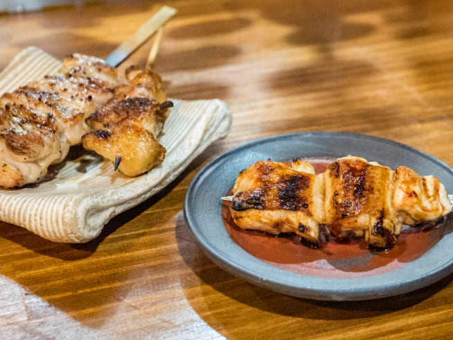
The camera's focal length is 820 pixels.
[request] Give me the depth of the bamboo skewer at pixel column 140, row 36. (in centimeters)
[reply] ~53 centimeters.
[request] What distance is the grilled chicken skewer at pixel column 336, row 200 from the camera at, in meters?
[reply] ~0.35 meters.
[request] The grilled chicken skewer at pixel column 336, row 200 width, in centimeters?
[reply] ~3 centimeters.
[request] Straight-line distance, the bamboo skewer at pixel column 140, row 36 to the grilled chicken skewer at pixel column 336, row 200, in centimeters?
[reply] ~23 centimeters.
